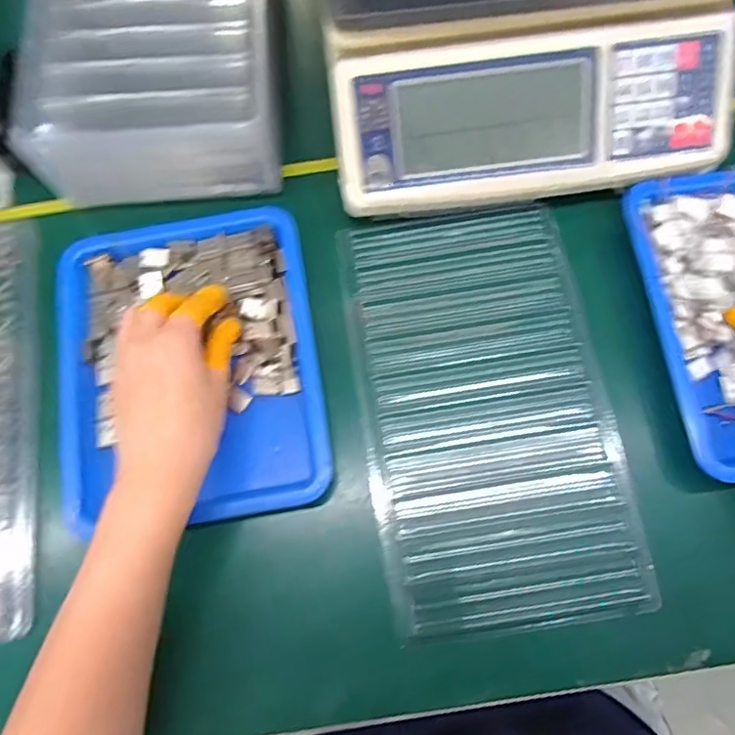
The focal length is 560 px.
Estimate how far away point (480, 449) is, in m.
0.388
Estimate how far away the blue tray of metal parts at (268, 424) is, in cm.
39.2
